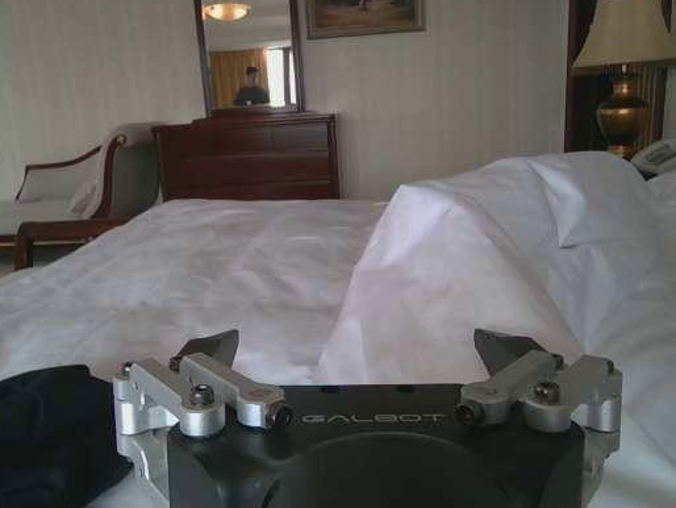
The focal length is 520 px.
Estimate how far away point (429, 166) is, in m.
3.659
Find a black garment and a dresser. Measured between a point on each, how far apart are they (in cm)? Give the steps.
Black garment: at (250, 95), depth ~ 361.4 cm
Dresser: at (241, 155), depth ~ 325.3 cm
Offset across the image ~ 47.0 cm
Depth offset = 361.4 - 325.3 = 36.1 cm
Total distance = sqrt(offset across the image**2 + depth offset**2) = sqrt(47.0**2 + 36.1**2) = 59.3 cm
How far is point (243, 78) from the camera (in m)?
3.588
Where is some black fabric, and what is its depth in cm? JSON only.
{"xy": [16, 454], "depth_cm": 43.3}
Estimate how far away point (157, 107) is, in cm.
369.2
